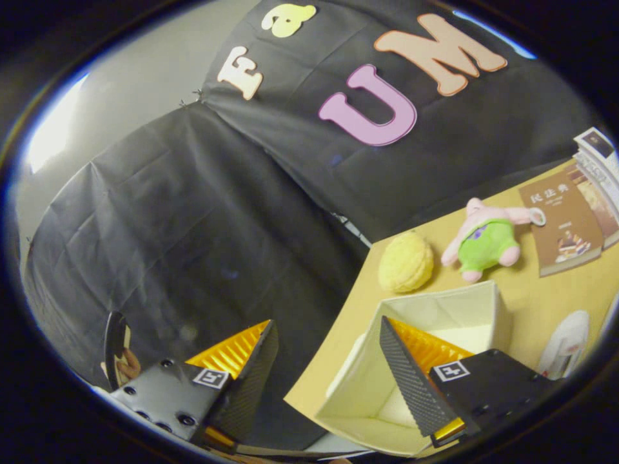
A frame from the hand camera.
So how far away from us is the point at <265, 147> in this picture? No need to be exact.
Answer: Roughly 0.90 meters from the viewpoint.
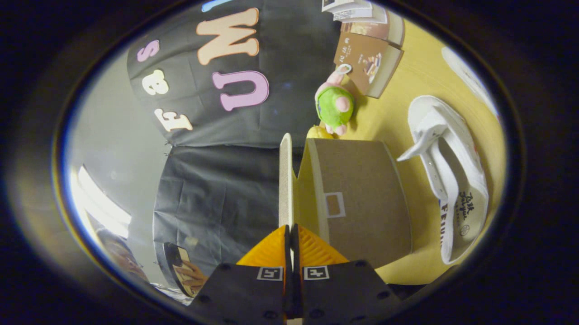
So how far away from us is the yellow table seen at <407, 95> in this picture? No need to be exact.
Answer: Roughly 0.17 meters from the viewpoint.
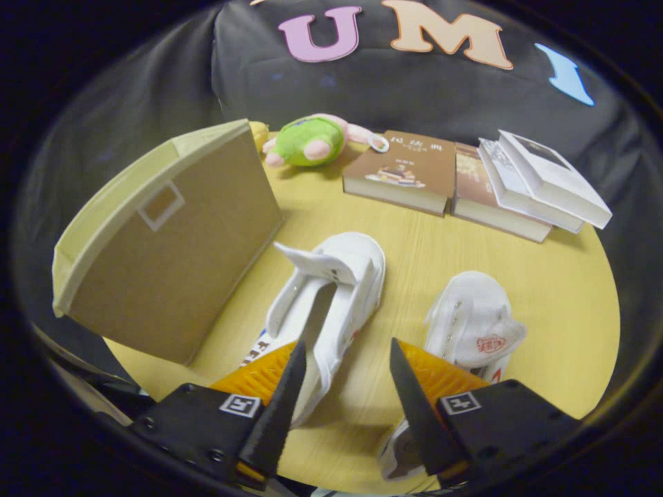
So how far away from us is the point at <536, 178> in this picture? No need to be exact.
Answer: Roughly 0.20 meters from the viewpoint.
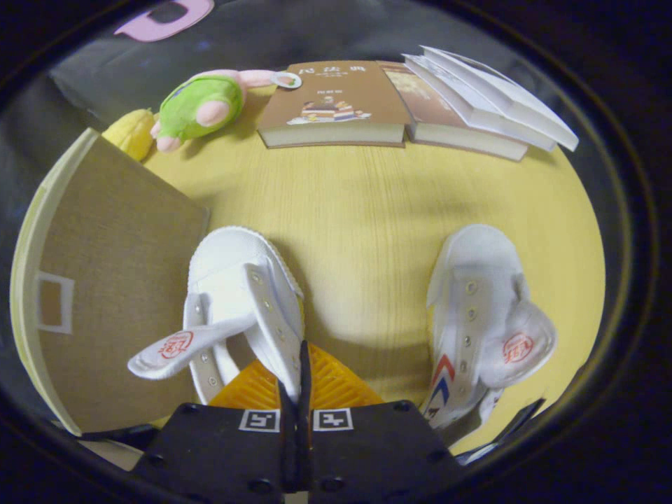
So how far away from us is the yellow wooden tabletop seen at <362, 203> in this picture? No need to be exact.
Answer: Roughly 0.22 meters from the viewpoint.
